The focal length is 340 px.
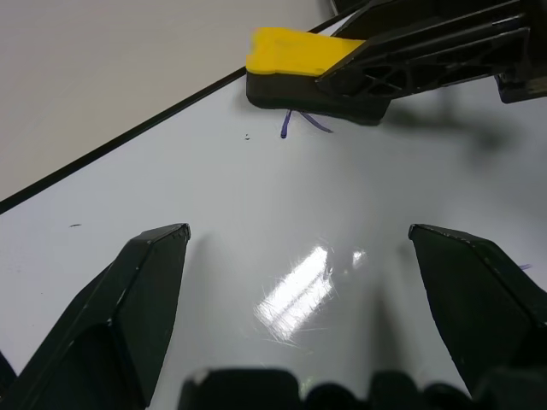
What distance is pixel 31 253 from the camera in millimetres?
118

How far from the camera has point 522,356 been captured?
6.1 centimetres

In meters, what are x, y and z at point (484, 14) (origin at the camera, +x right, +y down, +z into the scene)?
(0.066, -0.060, 0.104)

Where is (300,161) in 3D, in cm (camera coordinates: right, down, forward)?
(1.2, -2.1, 15.3)

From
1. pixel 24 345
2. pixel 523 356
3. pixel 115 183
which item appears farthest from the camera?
pixel 115 183

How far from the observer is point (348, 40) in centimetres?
15.0

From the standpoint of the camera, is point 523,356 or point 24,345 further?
point 24,345

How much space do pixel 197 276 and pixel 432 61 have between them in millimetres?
111

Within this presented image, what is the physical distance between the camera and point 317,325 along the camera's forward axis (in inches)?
4.42

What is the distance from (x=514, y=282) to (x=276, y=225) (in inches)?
3.23

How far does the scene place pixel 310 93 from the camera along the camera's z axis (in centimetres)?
14.7

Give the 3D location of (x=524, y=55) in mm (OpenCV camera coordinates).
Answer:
(81, -49, 107)

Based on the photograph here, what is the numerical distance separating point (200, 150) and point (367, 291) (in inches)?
3.58

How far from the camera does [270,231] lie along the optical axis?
131 mm

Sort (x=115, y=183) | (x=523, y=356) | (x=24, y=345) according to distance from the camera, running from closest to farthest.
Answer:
(x=523, y=356)
(x=24, y=345)
(x=115, y=183)

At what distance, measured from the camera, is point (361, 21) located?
14.7cm

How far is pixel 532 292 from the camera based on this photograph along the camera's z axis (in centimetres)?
6.3

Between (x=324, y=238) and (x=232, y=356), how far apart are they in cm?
5.4

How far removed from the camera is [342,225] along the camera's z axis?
13.4cm

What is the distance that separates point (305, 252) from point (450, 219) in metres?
0.065

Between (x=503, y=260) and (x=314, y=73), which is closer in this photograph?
(x=503, y=260)

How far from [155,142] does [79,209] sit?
1.68 inches

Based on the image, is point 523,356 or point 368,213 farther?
point 368,213
